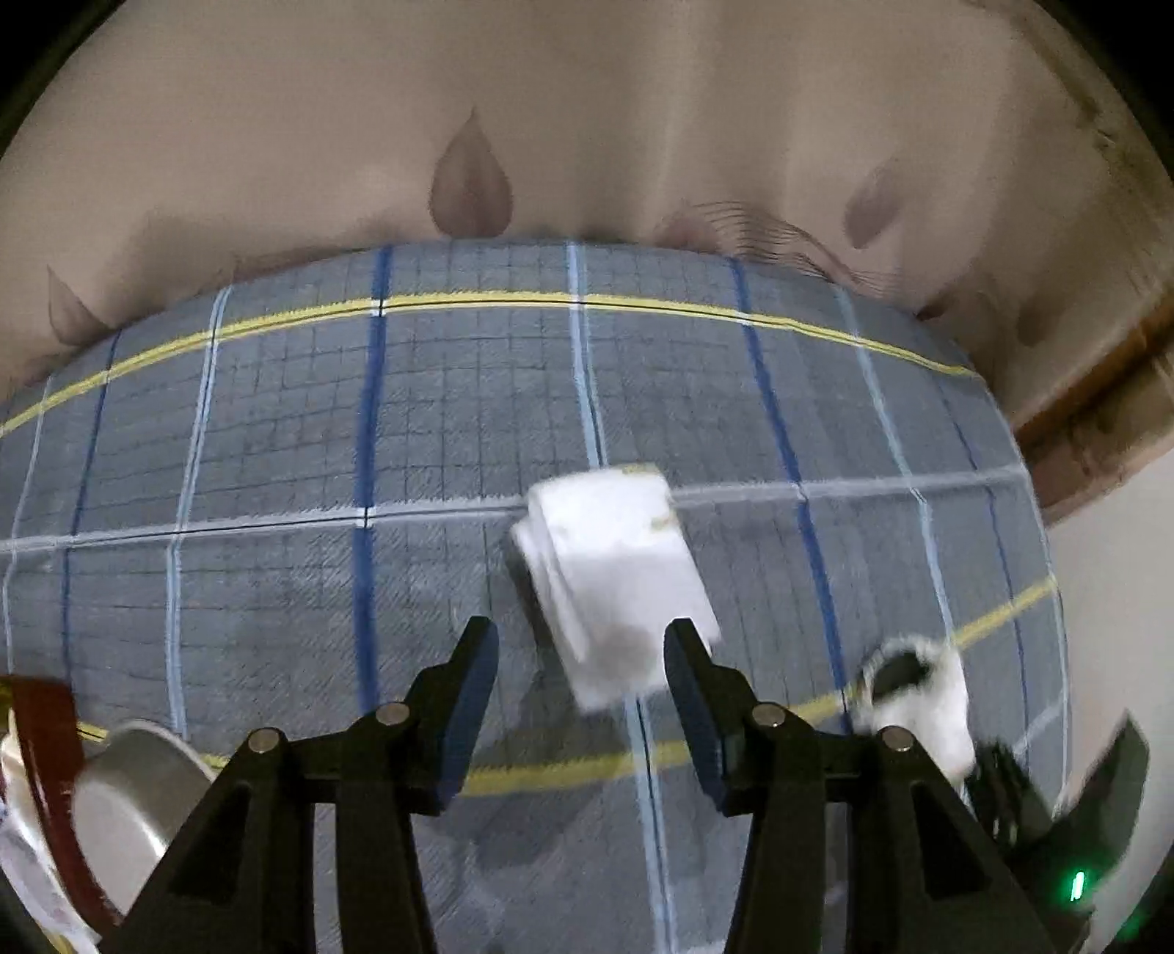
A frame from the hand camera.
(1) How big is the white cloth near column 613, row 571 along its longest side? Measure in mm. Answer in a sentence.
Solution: The longest measurement of the white cloth near column 613, row 571 is around 85 mm.
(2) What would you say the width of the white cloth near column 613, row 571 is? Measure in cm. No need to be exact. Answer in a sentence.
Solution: The breadth of the white cloth near column 613, row 571 is about 6 cm.
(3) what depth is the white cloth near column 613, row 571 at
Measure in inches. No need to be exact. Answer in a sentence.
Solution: The white cloth near column 613, row 571 is at a depth of 6 in.
